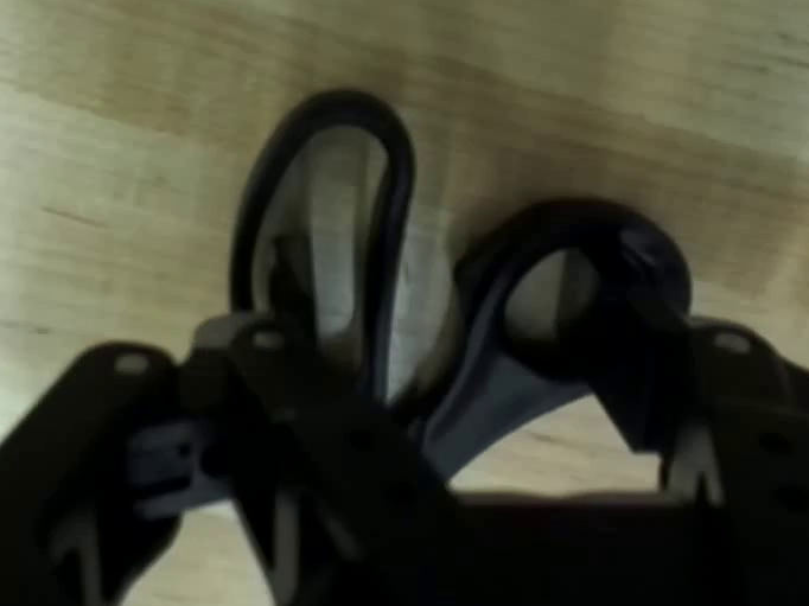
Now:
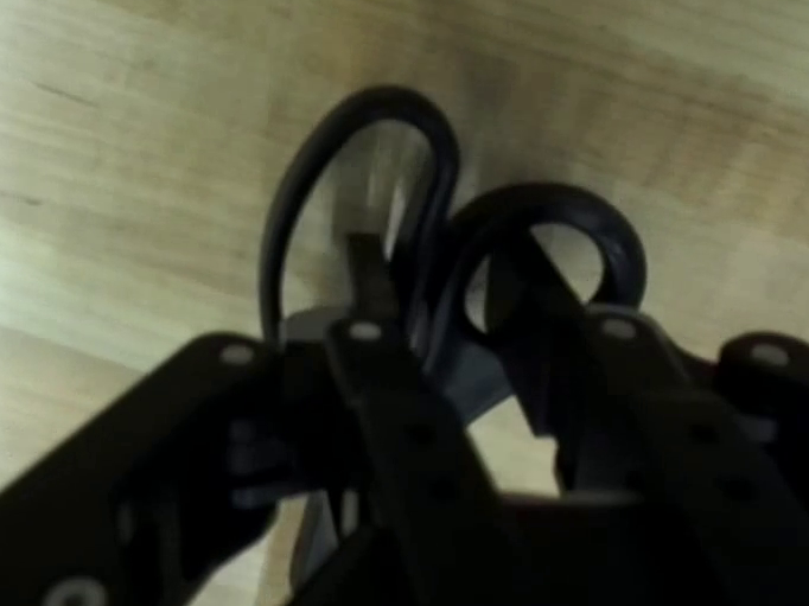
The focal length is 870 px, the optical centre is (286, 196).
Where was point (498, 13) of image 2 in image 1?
[530, 107]
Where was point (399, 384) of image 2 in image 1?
on the gripper
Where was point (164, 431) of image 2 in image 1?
on the gripper
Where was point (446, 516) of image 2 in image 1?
on the gripper
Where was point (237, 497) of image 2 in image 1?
on the gripper
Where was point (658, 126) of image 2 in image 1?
[706, 214]
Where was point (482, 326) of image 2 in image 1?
moved
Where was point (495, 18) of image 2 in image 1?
[526, 112]
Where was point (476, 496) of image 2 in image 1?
on the gripper
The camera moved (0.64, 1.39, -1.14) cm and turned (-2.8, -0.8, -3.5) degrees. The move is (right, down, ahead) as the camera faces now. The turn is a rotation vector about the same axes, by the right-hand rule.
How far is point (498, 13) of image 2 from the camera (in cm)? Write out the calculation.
In image 1: (530, 107)
Lens distortion: small
Without the rotation = (530, 107) rotated by (2.8, 0.8, 3.5) degrees = (551, 79)
Shift in y = 79 − 13 = 66 px
Pixels from centre = 79 − 196 = -117 px
Depth = (focal length × move down − pixels from centre × move ahead) / shift = (870 × 1.39 − (-117) × (-1.14)) / 66 = (1209.3 − 133.38) / 66 = 1075.92 / 66 = 16.3 cm
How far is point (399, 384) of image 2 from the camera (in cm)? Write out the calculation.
In image 1: it moves with the camera, so can't triangulate
Estimated depth ≈ 10.8 cm
